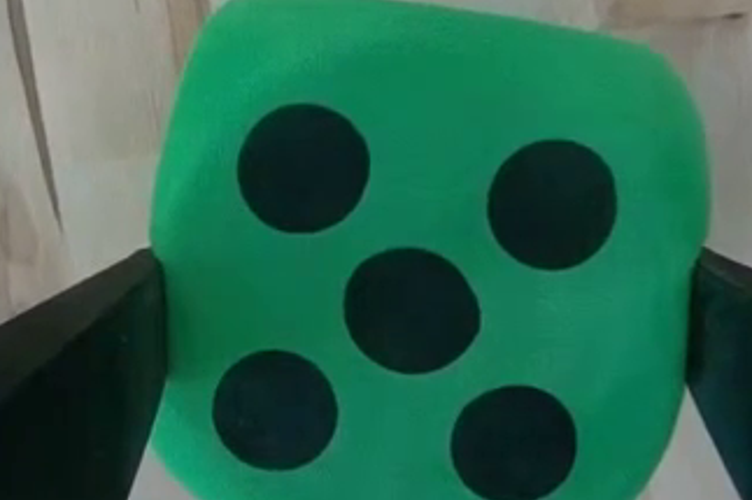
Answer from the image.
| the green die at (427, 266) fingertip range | 0.5 in. |
